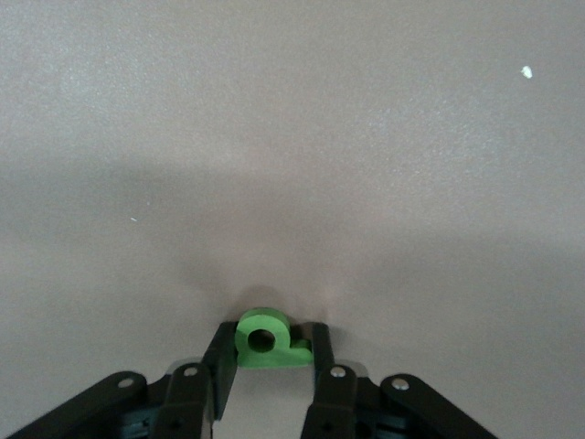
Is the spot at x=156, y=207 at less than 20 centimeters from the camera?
yes
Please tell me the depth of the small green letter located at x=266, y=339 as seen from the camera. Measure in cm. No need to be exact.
16 centimeters
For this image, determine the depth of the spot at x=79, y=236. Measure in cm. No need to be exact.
15 centimeters
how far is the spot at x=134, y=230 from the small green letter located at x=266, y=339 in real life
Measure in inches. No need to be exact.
3 inches
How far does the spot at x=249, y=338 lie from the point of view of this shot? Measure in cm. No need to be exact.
15 centimeters
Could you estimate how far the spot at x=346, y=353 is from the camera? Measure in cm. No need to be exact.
16 centimeters
